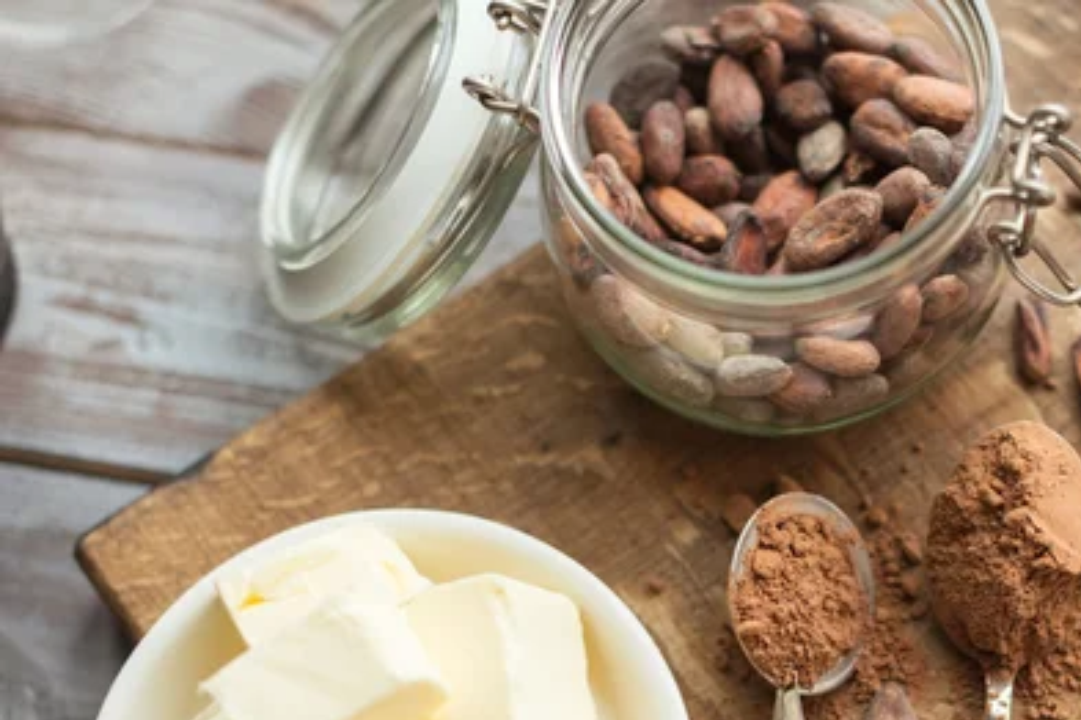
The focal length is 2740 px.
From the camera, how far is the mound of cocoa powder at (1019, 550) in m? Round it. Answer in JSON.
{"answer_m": 0.54}
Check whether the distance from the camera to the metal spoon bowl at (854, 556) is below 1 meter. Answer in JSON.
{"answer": true}
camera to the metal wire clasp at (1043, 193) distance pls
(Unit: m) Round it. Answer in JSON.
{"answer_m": 0.52}
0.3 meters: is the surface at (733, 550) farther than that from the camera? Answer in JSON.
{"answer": true}
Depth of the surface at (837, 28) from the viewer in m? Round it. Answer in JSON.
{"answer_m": 0.56}
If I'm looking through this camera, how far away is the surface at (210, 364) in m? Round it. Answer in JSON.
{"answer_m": 0.61}
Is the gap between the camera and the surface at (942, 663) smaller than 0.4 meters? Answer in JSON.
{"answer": false}
